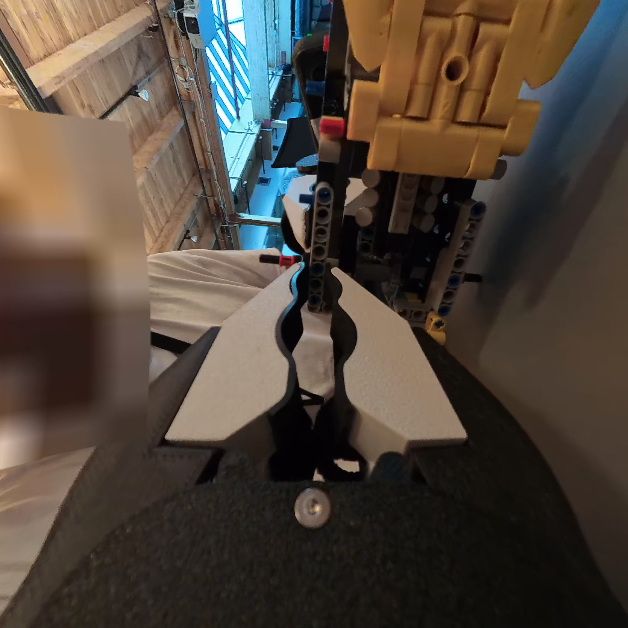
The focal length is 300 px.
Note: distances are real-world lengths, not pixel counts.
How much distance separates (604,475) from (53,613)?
13.0 centimetres

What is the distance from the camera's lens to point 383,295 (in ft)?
0.50

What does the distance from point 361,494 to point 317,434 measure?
17.9cm

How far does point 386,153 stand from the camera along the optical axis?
0.09 m

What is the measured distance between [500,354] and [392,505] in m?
0.12

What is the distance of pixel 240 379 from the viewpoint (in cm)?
7.9

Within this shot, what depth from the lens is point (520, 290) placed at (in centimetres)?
13.4

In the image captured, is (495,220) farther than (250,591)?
Yes

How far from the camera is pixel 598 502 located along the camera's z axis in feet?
0.30

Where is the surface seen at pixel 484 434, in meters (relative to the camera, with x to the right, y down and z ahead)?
(0.037, 0.026, 0.065)

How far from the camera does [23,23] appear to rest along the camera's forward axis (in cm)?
248.6

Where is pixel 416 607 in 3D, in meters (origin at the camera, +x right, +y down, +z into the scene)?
(0.013, 0.038, 0.042)

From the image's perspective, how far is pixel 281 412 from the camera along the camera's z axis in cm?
7.2

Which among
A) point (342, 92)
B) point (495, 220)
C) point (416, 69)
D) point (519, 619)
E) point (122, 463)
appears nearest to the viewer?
point (519, 619)

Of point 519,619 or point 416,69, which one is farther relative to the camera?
point 416,69

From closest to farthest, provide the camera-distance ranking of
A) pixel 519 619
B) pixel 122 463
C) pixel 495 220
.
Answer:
pixel 519 619, pixel 122 463, pixel 495 220

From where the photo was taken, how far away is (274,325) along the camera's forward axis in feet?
0.31

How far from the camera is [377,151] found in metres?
0.09

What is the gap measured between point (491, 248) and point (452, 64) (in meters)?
0.10

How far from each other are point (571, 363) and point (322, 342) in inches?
11.97

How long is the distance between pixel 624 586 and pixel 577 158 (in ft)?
0.44

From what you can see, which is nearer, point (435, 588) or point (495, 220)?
point (435, 588)

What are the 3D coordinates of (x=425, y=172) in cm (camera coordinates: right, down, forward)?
(3.7, -4.7, 9.7)
